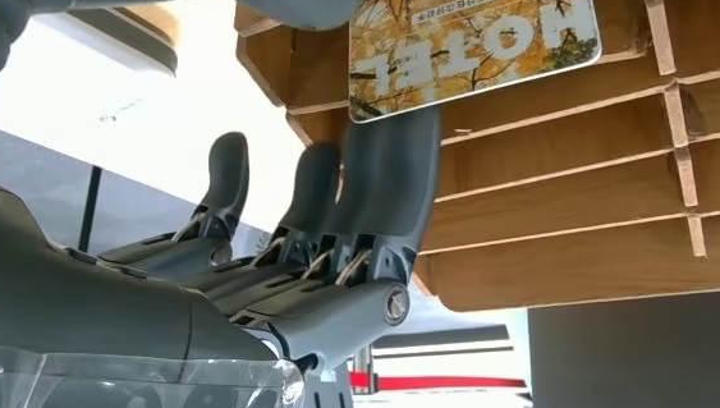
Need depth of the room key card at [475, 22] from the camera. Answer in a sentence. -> Measured from the camera, the room key card at [475, 22] is 11.6 centimeters away.
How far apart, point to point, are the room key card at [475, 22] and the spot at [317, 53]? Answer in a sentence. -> As the crow flies, the room key card at [475, 22] to the spot at [317, 53] is 6.8 centimeters.
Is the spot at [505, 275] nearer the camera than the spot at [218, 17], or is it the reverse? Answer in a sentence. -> Between the spot at [505, 275] and the spot at [218, 17], the one that comes first in depth is the spot at [505, 275].
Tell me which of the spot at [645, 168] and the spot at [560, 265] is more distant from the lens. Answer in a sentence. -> Between the spot at [645, 168] and the spot at [560, 265], the greater distance from the camera belongs to the spot at [560, 265].
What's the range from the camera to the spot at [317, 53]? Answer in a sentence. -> The distance from the camera to the spot at [317, 53] comes out to 17.2 centimeters.
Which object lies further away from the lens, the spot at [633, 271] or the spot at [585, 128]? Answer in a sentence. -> As for the spot at [633, 271] and the spot at [585, 128], the farther away is the spot at [633, 271].
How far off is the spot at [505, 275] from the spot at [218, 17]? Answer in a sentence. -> A straight line from the spot at [218, 17] to the spot at [505, 275] would be 17.8 centimeters long.
